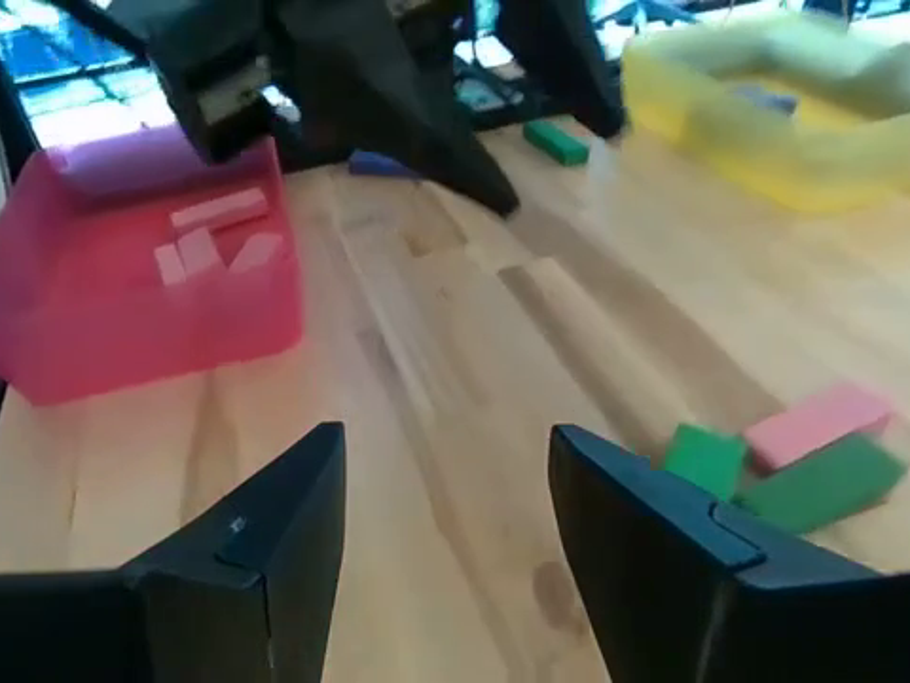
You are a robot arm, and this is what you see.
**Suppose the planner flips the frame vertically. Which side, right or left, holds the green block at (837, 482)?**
right

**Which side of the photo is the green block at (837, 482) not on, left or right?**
left

